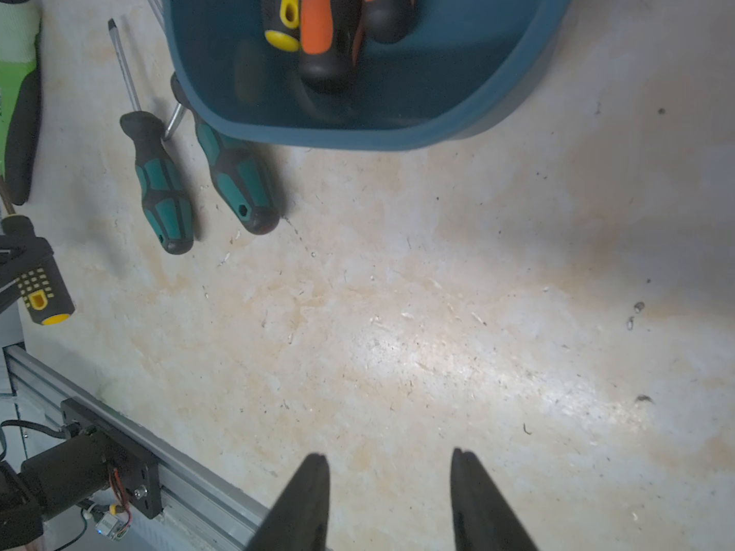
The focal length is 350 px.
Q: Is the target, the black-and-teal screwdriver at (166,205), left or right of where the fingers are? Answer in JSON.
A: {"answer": "left"}
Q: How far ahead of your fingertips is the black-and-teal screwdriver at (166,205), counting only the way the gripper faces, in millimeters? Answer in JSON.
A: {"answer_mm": 171}
